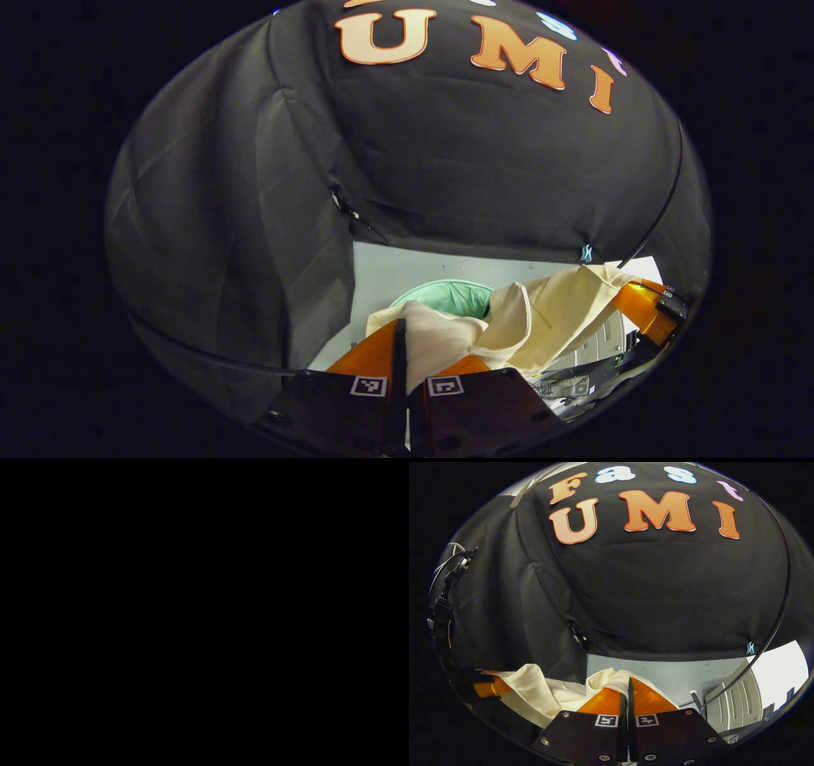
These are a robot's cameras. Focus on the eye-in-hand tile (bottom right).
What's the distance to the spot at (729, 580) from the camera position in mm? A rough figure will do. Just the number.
574
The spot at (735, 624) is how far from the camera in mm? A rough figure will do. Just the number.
720
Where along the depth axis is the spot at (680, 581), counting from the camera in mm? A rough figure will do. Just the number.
682
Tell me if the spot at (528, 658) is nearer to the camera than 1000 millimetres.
yes
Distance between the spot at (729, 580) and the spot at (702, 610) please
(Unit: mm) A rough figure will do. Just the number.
303
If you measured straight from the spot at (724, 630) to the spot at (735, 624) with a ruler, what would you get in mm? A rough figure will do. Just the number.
120
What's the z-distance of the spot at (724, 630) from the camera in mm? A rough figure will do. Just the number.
776
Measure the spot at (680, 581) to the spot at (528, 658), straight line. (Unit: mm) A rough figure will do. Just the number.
1108
